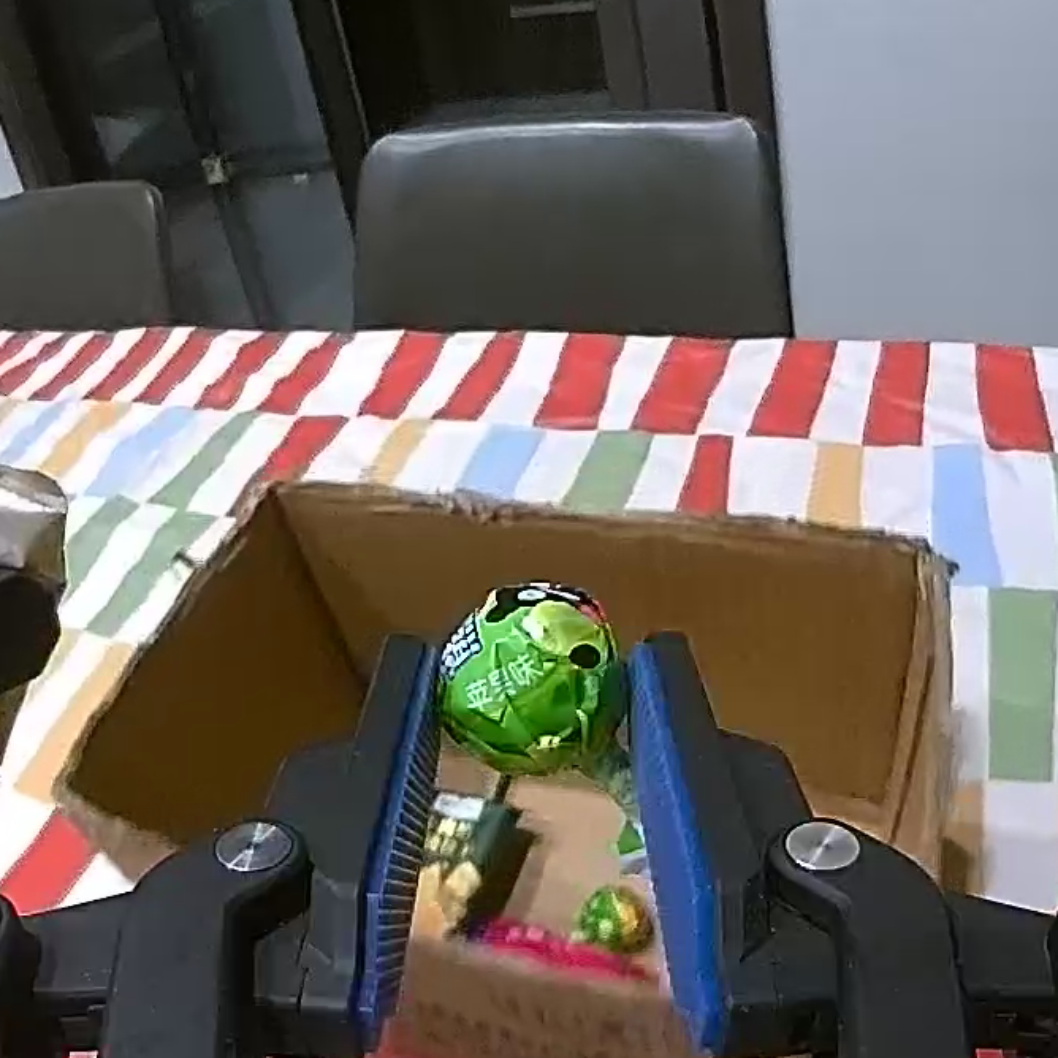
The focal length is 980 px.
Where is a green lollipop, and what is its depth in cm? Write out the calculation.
Pixel: (531, 677)
Endpoints: (530, 583), (530, 773)
Size in pixels = 773 - 583 = 190 px
Actual size: about 2.4 cm
Distance = focal length * actual size / size in pixels = 980 * 2.4 / 190 = 12.4 cm
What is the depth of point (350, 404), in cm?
68.3
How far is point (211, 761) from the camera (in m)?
0.31
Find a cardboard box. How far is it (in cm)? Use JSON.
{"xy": [821, 634], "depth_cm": 30.1}
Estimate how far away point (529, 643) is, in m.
0.12
